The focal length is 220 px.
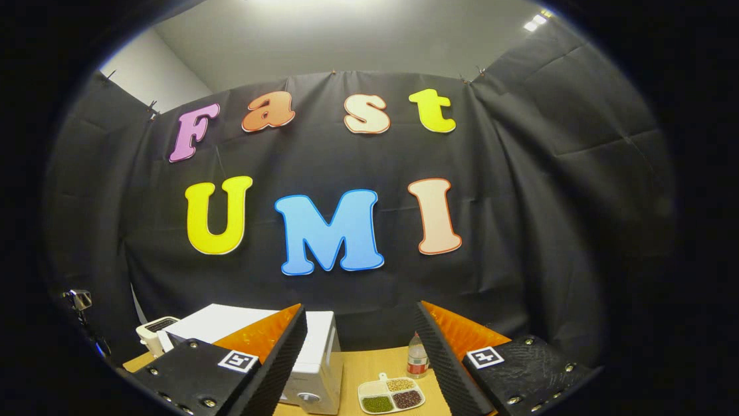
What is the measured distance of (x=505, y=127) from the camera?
0.74 m

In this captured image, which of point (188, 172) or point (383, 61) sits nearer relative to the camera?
point (188, 172)

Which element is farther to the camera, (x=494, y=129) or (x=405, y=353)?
(x=494, y=129)

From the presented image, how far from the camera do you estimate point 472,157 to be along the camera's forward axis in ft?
2.63

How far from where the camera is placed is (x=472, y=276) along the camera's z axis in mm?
701

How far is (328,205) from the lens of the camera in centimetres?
71.7

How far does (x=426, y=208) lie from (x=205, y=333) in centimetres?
81.4

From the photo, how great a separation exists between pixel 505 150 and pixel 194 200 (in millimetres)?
1291

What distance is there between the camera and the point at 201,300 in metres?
0.56

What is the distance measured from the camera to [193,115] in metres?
0.66

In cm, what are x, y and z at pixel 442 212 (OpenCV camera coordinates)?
(26.8, 1.6, 75.4)

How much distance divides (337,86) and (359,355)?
1.24 metres

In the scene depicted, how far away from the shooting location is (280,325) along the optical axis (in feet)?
0.36

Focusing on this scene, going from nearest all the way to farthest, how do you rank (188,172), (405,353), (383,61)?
1. (405,353)
2. (188,172)
3. (383,61)

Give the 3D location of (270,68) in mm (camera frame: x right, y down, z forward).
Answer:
(-958, -1633, 1531)

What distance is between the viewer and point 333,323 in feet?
1.62

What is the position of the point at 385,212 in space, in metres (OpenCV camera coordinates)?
(0.055, 0.017, 0.741)

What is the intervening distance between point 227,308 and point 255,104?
916 millimetres

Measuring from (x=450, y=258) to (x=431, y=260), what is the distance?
72 mm

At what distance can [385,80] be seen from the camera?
2.823 feet

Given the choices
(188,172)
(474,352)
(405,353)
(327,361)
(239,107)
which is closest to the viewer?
(474,352)

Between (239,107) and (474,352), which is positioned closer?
(474,352)

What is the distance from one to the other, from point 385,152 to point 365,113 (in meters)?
0.22
